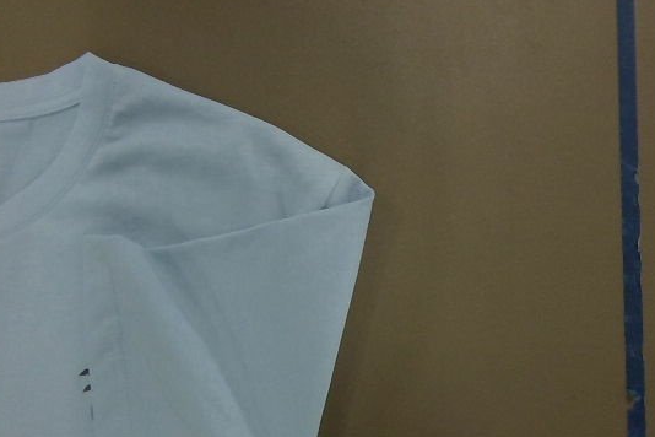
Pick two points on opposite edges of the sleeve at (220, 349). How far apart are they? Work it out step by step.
Physical size ≈ 13.7 cm
Opposite edges: (99, 349), (337, 349)
Size in the image = 337 - 99 = 238 px
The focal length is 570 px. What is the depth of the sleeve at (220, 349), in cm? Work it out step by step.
Depth = focal length × physical size / size in the image = 570 × 13.7 / 238 = 32.8 cm
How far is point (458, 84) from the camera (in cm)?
32.5
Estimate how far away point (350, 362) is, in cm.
32.0
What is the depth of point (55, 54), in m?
0.339
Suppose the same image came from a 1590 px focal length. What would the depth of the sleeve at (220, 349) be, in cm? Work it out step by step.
Depth = focal length × physical size / size in the image = 1590 × 13.7 / 238 = 91.5 cm
